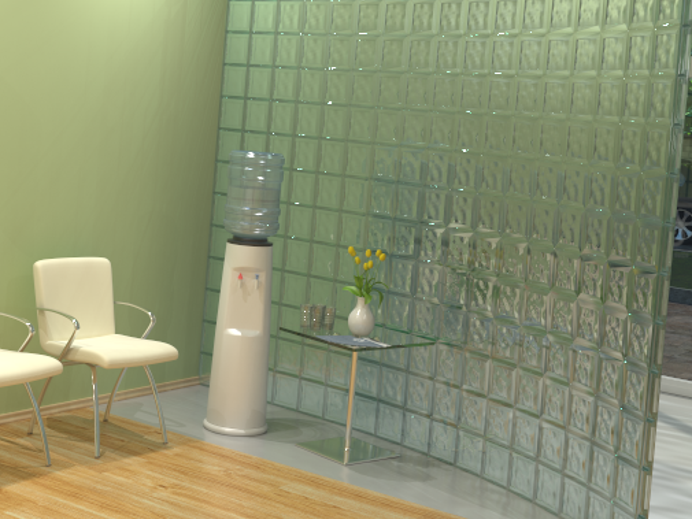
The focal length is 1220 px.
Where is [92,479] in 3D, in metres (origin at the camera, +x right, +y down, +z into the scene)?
(-1.15, 1.00, 5.54)

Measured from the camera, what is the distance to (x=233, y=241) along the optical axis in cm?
647

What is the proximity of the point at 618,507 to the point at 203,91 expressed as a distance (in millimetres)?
3507

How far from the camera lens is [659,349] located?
16.6ft

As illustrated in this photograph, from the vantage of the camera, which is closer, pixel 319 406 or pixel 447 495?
pixel 447 495

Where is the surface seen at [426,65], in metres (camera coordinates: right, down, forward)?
(0.43, -1.04, 6.45)

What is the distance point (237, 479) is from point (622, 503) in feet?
5.70

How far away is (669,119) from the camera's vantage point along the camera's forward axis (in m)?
4.96

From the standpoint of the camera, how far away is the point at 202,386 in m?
7.57

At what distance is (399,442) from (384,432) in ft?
0.40

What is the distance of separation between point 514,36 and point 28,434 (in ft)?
10.3

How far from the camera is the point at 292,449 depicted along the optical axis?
20.9 ft

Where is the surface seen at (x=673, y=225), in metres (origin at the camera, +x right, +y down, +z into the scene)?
(1.32, -0.14, 5.00)

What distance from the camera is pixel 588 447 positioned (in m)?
5.49

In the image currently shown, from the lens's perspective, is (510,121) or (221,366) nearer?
(510,121)

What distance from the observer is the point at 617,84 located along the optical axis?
534cm

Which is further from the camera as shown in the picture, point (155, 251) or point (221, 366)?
point (155, 251)

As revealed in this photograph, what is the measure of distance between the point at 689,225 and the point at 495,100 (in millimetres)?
3045

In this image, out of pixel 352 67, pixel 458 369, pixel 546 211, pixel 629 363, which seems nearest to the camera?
pixel 629 363

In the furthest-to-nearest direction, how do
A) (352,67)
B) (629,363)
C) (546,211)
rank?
(352,67) → (546,211) → (629,363)

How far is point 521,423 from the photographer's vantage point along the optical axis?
5.94 m

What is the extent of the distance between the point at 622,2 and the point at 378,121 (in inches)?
69.4

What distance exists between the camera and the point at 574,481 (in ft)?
18.3
